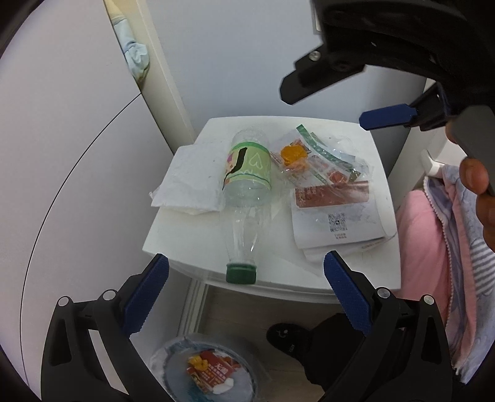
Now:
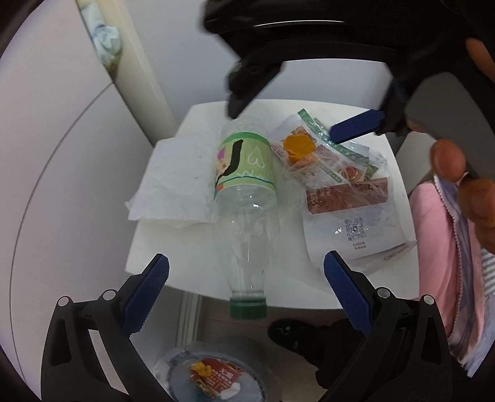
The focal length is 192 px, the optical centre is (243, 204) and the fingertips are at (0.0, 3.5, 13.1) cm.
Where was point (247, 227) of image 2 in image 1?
[246, 216]
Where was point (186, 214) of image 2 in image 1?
[199, 203]
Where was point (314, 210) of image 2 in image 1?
[301, 204]
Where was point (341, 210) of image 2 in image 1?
[325, 206]
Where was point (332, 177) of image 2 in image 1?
[319, 179]
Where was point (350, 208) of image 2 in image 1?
[333, 204]
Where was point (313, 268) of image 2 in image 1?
[297, 250]
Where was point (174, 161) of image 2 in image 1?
[191, 163]
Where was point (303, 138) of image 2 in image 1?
[298, 148]
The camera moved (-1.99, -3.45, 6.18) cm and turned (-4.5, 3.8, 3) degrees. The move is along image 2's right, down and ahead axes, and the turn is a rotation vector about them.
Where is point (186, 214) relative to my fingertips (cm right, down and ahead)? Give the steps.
In image 1: (199, 203)
Lens distortion: small
Without the rotation = (199, 203) rotated by (4.5, -3.8, -3) degrees = (185, 190)
Shift in y = 190 - 214 = -24 px
Pixels from centre = 190 - 204 = -14 px
Depth = (focal length * move down - pixels from centre * move ahead) / shift = (192 * (-3.45) - (-14) * 6.18) / (-24) = (-662.4 - (-86.52)) / (-24) = -575.88 / (-24) = 24.0 cm
Right of the camera ≈ -7.4 cm
Down from the camera ≈ 1.3 cm
Offset = (right, down, depth) - fingertips = (-7.4, 1.3, 24.0) - (0.0, 3.5, 13.1) = (-7.4, -2.2, 10.9) cm
Is that point where the fingertips would close? no
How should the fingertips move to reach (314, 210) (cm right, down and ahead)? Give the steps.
In image 1: (301, 204)
Lens distortion: small
Without the rotation = (301, 204) rotated by (4.5, -3.8, -3) degrees = (287, 186)
Shift in x = 287 - 314 = -27 px
Pixels from centre = 287 - 243 = 44 px
Depth = (focal length * move right - pixels from centre * move ahead) / shift = (192 * (-1.99) - 44 * 6.18) / (-27) = (-382.08 - 271.92) / (-27) = -654 / (-27) = 24.2 cm
Right of the camera ≈ 9.4 cm
Down from the camera ≈ 0.8 cm
Offset = (right, down, depth) - fingertips = (9.4, 0.8, 24.2) - (0.0, 3.5, 13.1) = (9.4, -2.7, 11.1) cm
Is that point where the fingertips would close? no
